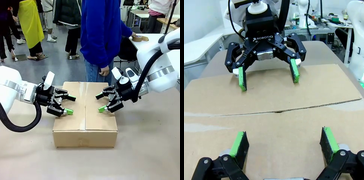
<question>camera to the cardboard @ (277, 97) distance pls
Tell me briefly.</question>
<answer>Somewhere near 8.3 inches.</answer>
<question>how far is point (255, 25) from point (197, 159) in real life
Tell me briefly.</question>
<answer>Around 9.3 inches, point to point.</answer>
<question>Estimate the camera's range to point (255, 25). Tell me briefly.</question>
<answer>About 9.2 inches from the camera.</answer>
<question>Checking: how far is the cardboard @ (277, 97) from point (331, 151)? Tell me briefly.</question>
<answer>About 5.1 inches apart.</answer>
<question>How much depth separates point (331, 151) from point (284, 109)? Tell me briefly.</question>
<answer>3.8 inches farther.</answer>
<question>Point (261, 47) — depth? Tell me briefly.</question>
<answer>That's 9.8 inches.</answer>
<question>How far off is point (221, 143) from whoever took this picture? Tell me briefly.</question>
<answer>I'd say 5.9 inches.</answer>
